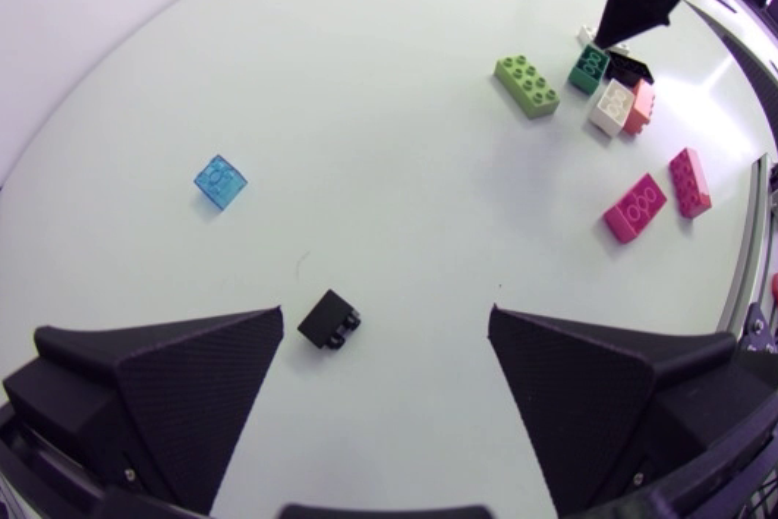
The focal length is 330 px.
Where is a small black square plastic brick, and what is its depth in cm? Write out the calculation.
Position in the image: (328, 320)
Endpoints: (313, 344), (347, 303)
Span in the image = √((347 − 313)² + (344 − 303)²) = 53 px
True span ≈ 3.1 cm
Depth = focal length × true span ÷ span in the image = 330 × 3.1 ÷ 53 = 19.3 cm
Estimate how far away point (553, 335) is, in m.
0.072
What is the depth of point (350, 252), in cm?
23.0
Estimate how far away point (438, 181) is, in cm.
24.6
